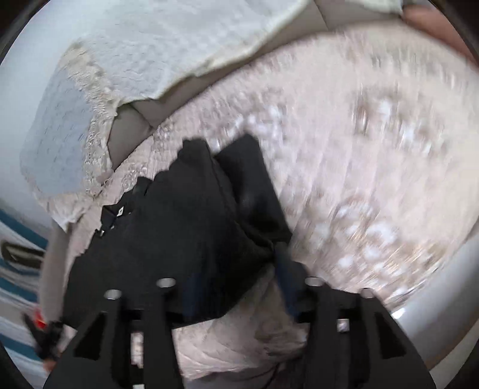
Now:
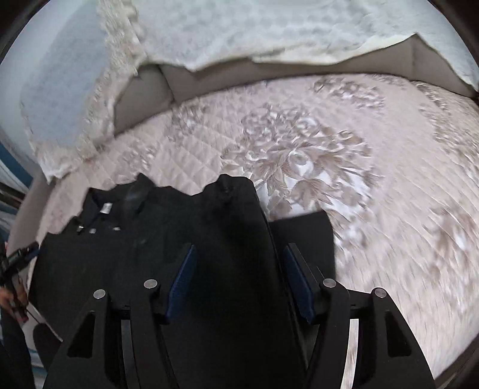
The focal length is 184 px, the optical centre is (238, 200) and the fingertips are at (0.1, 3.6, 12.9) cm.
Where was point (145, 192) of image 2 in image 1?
[145, 184]
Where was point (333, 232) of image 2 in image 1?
[262, 151]
